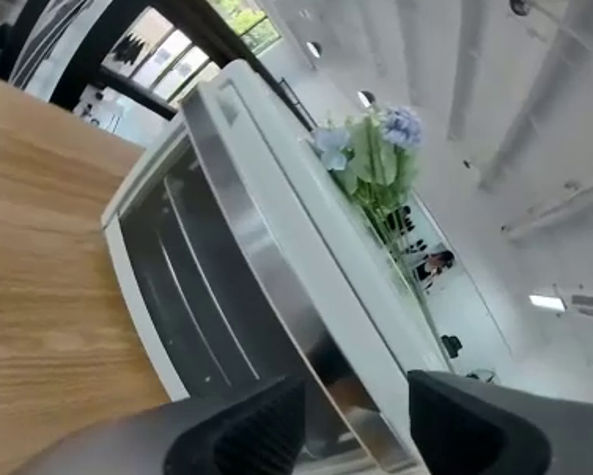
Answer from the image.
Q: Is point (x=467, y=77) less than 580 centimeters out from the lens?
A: Yes.
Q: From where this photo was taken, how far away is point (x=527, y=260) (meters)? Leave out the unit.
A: 3.633
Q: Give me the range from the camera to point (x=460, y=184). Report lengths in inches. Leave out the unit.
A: 193.7
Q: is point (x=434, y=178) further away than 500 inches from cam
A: No.
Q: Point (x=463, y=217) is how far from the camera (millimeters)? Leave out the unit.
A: 4815
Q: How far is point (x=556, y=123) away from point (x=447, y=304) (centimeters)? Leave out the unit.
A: 439.4
